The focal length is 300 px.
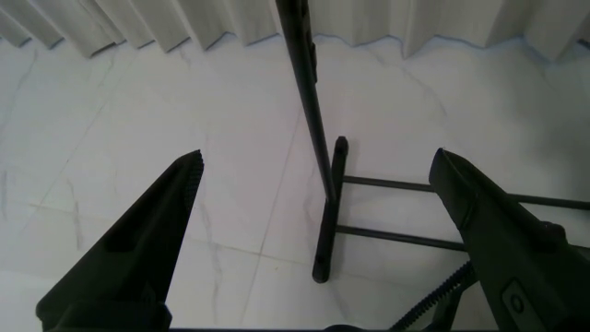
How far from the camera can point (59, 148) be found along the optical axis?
1.085 meters

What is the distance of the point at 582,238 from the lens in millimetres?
675

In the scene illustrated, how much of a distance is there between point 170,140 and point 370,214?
69.9 centimetres

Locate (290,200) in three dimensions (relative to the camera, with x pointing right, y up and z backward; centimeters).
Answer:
(-0.5, -9.2, -84.3)

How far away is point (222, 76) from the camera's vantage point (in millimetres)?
1129

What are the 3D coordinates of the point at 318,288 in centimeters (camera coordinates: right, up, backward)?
(6.2, -29.0, -72.1)

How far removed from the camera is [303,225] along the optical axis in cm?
80.1

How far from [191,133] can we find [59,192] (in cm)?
47.9

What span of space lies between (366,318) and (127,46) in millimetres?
1418

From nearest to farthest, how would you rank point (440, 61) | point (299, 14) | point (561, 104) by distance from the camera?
1. point (299, 14)
2. point (561, 104)
3. point (440, 61)

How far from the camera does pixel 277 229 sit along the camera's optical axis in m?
0.809

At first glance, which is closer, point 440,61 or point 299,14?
point 299,14

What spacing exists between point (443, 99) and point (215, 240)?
79.7 cm

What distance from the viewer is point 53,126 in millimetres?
1147

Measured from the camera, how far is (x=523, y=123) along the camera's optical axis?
0.832 metres

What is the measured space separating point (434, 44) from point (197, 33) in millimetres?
867

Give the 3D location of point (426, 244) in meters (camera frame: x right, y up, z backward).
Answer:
(0.322, -0.186, -0.720)

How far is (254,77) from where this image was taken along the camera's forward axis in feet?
3.595

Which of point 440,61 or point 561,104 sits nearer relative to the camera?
point 561,104

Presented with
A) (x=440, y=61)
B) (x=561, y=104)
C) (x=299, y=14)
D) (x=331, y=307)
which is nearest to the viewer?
(x=299, y=14)

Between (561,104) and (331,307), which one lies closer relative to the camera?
(331,307)

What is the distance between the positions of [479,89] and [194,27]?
1013 mm

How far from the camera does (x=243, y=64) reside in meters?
1.139
